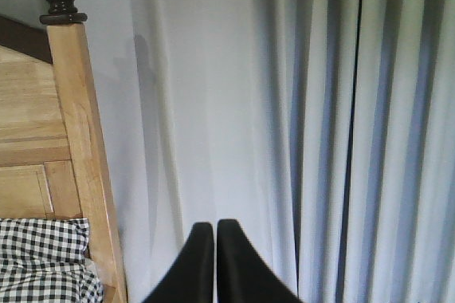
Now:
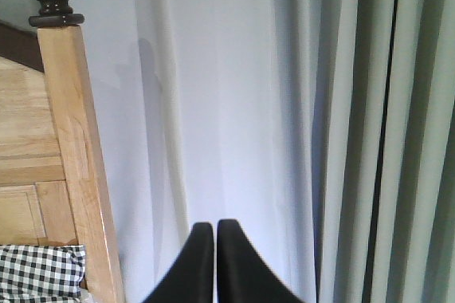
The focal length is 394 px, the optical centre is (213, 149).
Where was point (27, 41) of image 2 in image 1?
[38, 36]
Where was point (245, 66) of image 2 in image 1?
[229, 59]
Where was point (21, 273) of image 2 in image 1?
[32, 242]
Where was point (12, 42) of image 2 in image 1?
[24, 38]
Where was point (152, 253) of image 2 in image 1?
[148, 228]
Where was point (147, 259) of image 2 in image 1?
[143, 233]
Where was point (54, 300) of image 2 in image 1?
[62, 265]
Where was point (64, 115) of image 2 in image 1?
[70, 101]
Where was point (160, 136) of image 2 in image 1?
[154, 122]
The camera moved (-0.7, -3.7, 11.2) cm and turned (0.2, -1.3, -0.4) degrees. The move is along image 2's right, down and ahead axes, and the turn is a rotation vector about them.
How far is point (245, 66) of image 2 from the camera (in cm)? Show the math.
Match in image 1: (229, 59)
Lens distortion: small
Corrected for the turn = (229, 59) rotated by (-0.2, 1.3, 0.4) degrees = (239, 60)
Shift in x = 239 − 245 = -6 px, too small to triangulate
Estimated depth ≈ 84.3 cm
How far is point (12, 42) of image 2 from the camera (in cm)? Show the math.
Match in image 1: (24, 38)
Lens distortion: small
Corrected for the turn = (24, 38) rotated by (-0.2, 1.3, 0.4) degrees = (36, 39)
Shift in x = 36 − 12 = 24 px
Pixels from centre = 36 − 213 = -177 px
Depth = (focal length × move right − pixels from centre × move ahead) / shift = (394 × (-0.7) − (-177) × 11.2) / 24 = (-275.8 − (-1982.4)) / 24 = 1706.6 / 24 = 71.1 cm
